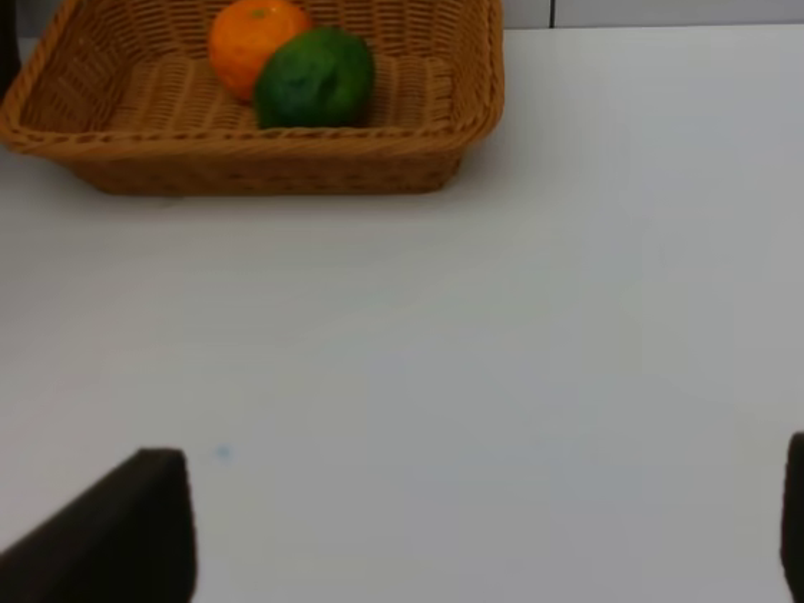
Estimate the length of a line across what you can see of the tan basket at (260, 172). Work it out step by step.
True size ≈ 30.0 cm
Edges: (11, 84), (504, 78)
Size in the image = √((504 − 11)² + (84 − 78)²) = 493 px
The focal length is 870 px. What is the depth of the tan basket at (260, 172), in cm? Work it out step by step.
Distance from the camera = focal length × true size / size in the image = 870 × 30.0 / 493 = 52.9 cm
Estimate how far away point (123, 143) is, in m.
0.494
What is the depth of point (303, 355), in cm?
46.8
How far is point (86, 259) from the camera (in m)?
0.522
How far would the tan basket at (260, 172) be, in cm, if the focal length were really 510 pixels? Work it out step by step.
Distance from the camera = focal length × true size / size in the image = 510 × 30.0 / 493 = 31.0 cm
